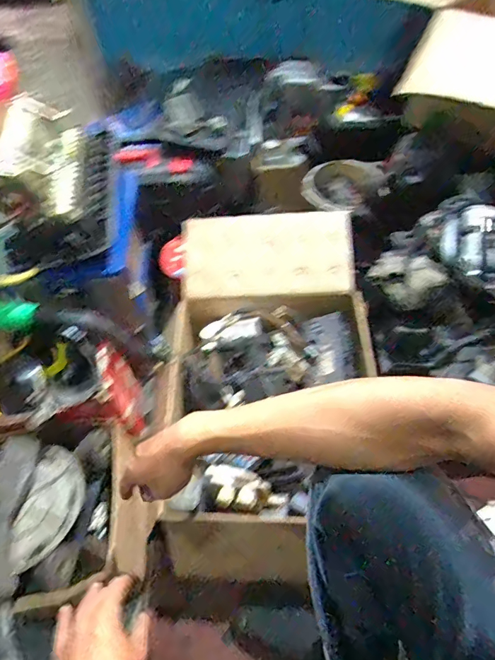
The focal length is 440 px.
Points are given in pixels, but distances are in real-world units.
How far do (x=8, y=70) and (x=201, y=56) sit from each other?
0.613 metres

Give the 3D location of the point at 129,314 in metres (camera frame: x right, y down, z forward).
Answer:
(-0.195, -0.025, 0.718)

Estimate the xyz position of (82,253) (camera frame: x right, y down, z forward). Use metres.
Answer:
(-0.249, -0.116, 0.658)

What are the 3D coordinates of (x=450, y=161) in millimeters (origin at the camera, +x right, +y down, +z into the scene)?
(382, -317, 820)

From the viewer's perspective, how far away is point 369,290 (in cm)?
84.5

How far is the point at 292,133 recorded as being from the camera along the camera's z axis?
105.9 centimetres

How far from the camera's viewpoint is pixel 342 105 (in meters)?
1.064

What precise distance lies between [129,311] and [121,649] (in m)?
0.465

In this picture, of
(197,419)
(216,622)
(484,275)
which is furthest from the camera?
(484,275)

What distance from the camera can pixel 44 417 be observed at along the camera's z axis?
0.612 meters

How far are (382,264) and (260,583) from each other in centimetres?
60.1

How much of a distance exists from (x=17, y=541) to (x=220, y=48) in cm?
105.0

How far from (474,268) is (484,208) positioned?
110mm

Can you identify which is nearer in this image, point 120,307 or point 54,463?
point 54,463

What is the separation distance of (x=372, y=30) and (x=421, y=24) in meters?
0.141

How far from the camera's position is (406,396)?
1.073ft

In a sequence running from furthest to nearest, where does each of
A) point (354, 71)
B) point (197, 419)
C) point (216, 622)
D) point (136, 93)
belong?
1. point (136, 93)
2. point (354, 71)
3. point (216, 622)
4. point (197, 419)

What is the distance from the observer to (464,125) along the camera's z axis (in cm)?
75.7

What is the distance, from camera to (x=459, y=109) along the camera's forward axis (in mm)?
775

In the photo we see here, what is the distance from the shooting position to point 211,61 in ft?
3.374

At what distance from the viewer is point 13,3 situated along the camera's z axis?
1.910m

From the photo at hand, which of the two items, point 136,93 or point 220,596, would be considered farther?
point 136,93

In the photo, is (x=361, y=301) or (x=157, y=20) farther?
(x=157, y=20)
